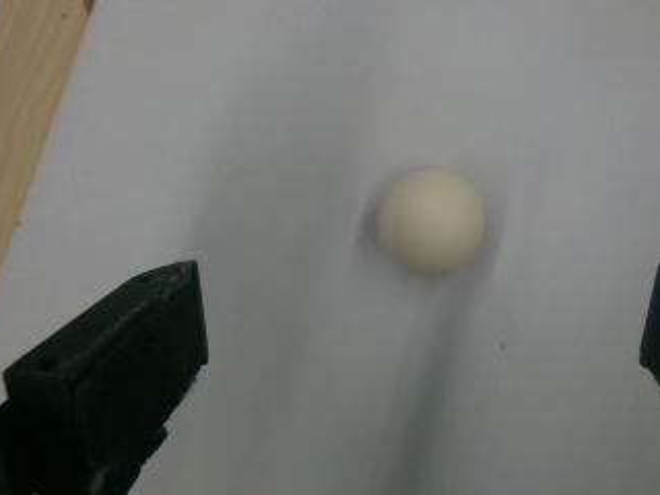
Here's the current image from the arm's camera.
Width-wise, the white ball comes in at 4 cm.
